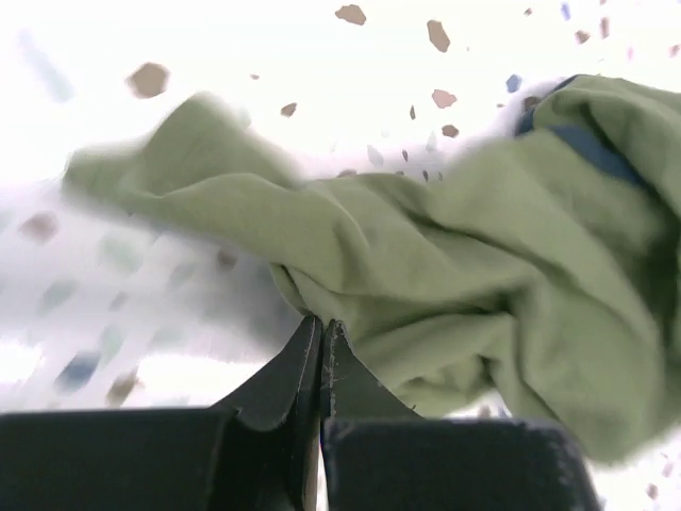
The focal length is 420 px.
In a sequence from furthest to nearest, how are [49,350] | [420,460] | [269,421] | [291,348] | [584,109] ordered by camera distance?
[584,109]
[49,350]
[291,348]
[269,421]
[420,460]

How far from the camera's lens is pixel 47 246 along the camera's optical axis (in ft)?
0.578

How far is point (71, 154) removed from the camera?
6.98 inches

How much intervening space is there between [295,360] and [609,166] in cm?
23.9

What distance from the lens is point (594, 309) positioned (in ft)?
0.739

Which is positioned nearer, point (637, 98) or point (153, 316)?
point (153, 316)

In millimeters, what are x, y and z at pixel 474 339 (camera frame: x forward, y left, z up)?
(208, -64, -40)

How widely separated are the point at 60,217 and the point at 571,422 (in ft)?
0.899

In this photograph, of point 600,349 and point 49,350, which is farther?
point 600,349

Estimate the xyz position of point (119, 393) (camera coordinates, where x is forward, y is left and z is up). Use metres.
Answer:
(0.195, 0.108, -0.064)

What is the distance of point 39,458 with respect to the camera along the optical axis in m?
0.031

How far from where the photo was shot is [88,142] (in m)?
0.180

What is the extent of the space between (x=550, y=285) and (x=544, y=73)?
0.180 m

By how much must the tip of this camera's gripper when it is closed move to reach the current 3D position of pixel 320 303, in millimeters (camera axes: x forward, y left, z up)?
(36, 4, 5)

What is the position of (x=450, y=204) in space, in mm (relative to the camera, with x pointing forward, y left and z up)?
(215, -53, 28)

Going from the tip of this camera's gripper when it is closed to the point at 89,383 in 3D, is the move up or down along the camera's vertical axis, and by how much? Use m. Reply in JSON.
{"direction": "down", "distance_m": 0.033}

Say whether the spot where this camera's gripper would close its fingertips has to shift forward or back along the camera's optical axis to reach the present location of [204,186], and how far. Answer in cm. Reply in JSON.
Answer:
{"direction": "forward", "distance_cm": 2.1}

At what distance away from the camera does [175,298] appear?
7.98 inches

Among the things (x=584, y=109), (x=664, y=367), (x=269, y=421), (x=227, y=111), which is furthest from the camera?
(x=584, y=109)

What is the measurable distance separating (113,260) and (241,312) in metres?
0.065

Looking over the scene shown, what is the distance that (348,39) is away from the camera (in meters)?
0.233

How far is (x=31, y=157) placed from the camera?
0.561ft

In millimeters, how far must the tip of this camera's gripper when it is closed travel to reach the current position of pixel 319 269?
38

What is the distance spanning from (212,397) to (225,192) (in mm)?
111

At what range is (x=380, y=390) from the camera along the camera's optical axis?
8.5cm

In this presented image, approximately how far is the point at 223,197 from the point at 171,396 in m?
0.107

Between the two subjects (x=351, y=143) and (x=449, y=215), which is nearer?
(x=449, y=215)
